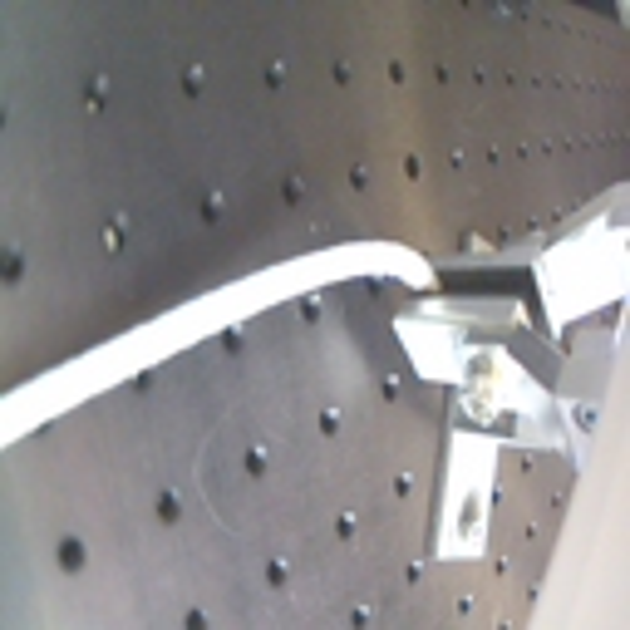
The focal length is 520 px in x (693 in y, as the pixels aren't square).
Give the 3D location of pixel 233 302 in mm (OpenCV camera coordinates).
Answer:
(-17, -2, 112)

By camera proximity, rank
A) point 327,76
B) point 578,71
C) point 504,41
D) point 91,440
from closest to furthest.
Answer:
point 91,440 → point 327,76 → point 504,41 → point 578,71

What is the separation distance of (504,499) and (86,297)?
0.554 ft

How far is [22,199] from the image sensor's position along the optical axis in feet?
0.323

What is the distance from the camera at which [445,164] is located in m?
0.179

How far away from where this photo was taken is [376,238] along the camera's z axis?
15.7cm

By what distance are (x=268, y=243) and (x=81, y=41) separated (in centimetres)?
6.1

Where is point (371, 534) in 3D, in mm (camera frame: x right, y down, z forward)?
(19, 51, 154)

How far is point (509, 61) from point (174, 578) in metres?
0.203

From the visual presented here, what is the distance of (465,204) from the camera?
0.185 metres

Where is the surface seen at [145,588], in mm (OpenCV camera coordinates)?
(-39, 49, 112)

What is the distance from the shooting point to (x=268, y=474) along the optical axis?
0.436ft

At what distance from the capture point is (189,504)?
0.120 m

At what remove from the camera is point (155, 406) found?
0.115 m

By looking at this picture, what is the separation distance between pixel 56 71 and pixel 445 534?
0.518 ft

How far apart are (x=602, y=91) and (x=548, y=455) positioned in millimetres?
178

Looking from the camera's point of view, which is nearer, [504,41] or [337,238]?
[337,238]

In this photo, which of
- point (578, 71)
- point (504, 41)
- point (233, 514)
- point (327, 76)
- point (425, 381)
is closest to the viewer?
point (233, 514)

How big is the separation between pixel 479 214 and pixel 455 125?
27mm

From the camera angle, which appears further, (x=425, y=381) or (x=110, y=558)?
(x=425, y=381)

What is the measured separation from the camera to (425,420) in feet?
0.554

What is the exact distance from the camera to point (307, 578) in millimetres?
139
